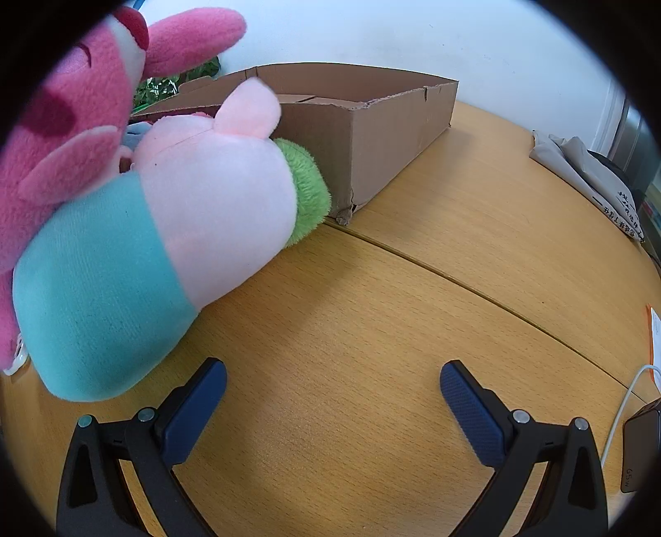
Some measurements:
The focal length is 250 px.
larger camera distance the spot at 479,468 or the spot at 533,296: spot at 533,296
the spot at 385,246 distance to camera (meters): 0.172
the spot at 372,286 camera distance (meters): 0.153
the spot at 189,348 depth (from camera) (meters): 0.129
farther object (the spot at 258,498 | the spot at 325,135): spot at 325,135
